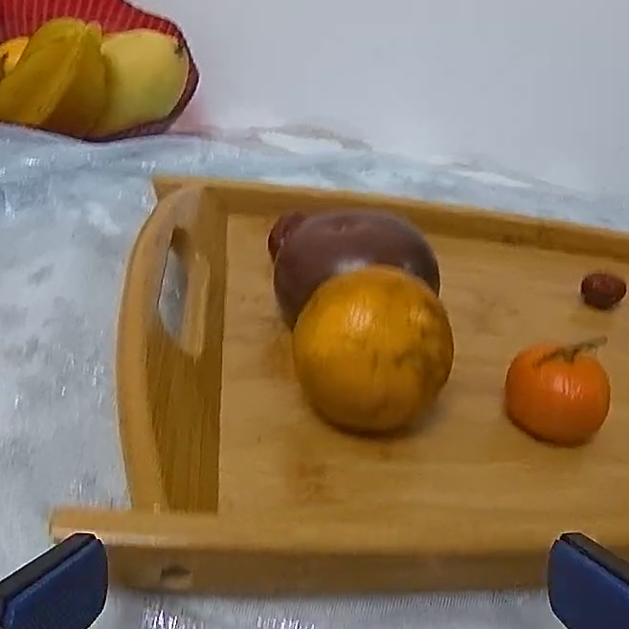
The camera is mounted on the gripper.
1. With fingers that open to 10 cm, is the large orange at x=370, y=335 too wide for the gripper to close around it?
No.
2. Which way across the photo must the large orange at x=370, y=335 be dragged so that it reaches the red fruit bowl at x=13, y=11? Answer right or left.
left
3. To bring the red fruit bowl at x=13, y=11 over to the large orange at x=370, y=335, does the robot need to move it down or up in the image?
down
4. The red fruit bowl at x=13, y=11 stays put while the large orange at x=370, y=335 is moved to it. Is that move closer to the camera or farther from the camera?
farther
